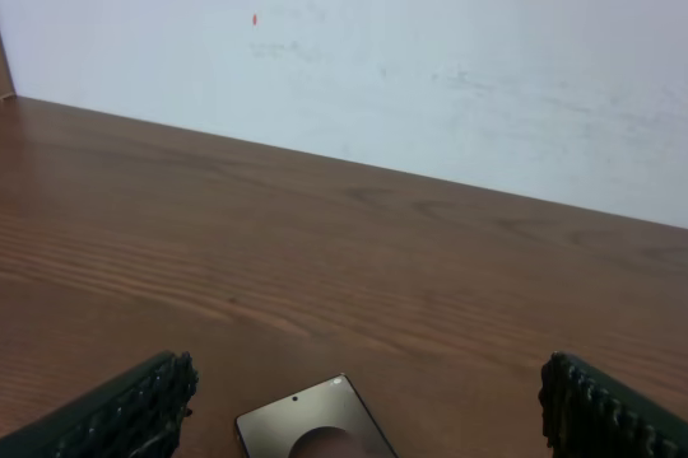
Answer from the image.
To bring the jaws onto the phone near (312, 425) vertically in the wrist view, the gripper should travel 141 millimetres down.
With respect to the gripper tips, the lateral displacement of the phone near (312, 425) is 33 millimetres to the left.
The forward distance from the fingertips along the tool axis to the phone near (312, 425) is 98 millimetres.
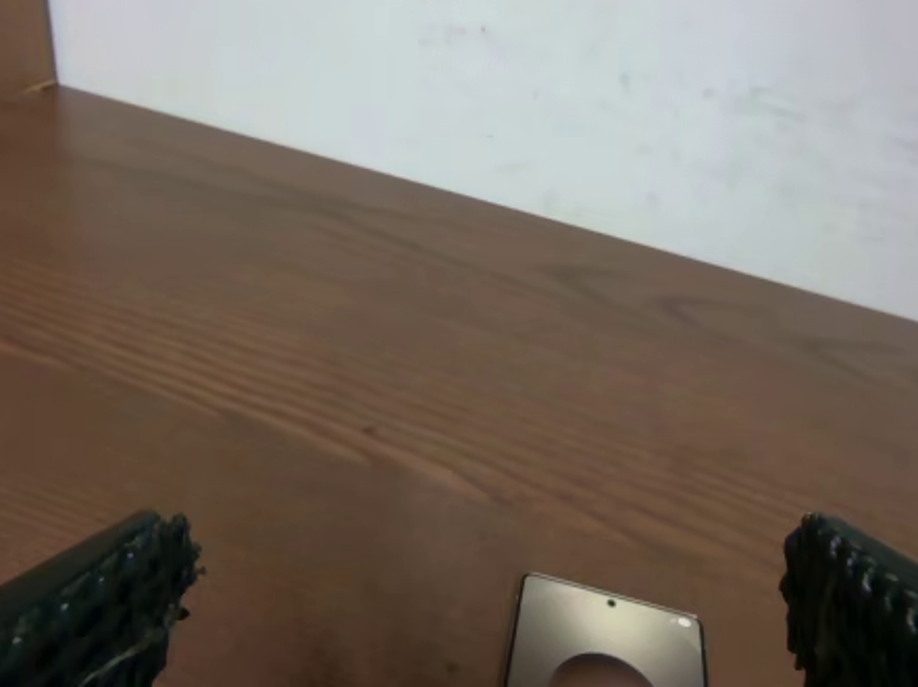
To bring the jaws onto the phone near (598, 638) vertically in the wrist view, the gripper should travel 159 millimetres down.
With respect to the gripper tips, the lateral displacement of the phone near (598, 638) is 43 millimetres to the right.
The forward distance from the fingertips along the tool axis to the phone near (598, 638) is 111 millimetres.
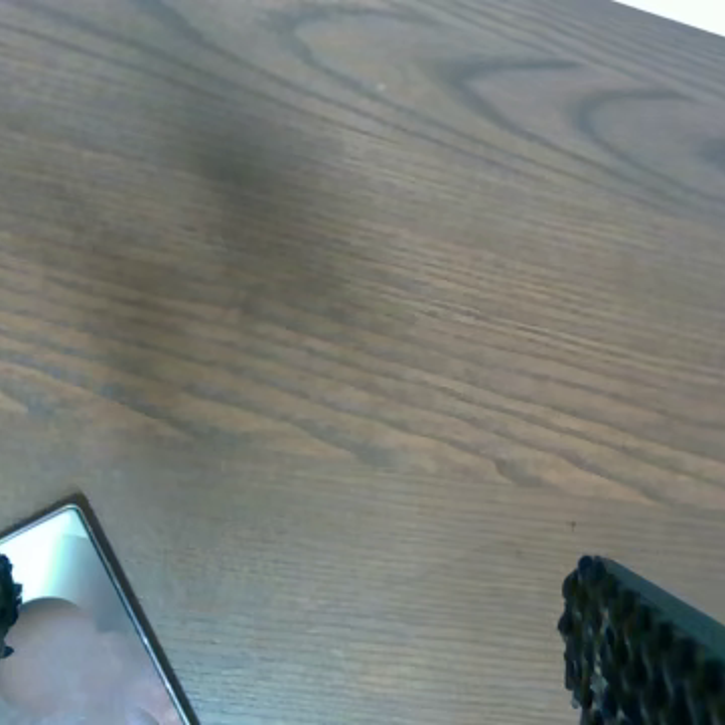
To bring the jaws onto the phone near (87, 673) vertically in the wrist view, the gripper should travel 175 millimetres down.
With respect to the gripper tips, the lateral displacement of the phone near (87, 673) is 89 millimetres to the left.
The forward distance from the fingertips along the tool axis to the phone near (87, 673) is 124 millimetres.
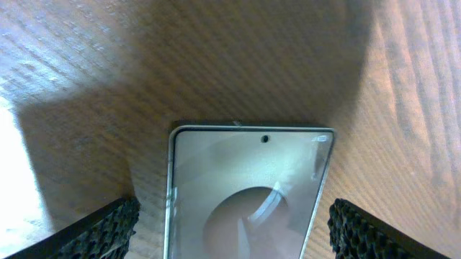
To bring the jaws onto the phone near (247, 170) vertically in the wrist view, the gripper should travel 7 millimetres up.
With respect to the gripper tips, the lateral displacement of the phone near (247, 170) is 8 millimetres to the right.
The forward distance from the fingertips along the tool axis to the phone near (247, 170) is 19 millimetres.
